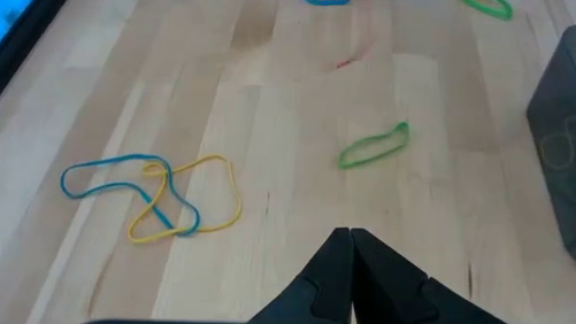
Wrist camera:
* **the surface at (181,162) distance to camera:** 354 millimetres
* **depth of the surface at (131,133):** 378 millimetres
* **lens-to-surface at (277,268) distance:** 289 millimetres
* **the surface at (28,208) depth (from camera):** 337 millimetres
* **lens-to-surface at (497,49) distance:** 411 millimetres
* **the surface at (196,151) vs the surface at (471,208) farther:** The surface at (196,151)
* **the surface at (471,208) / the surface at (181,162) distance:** 263 millimetres
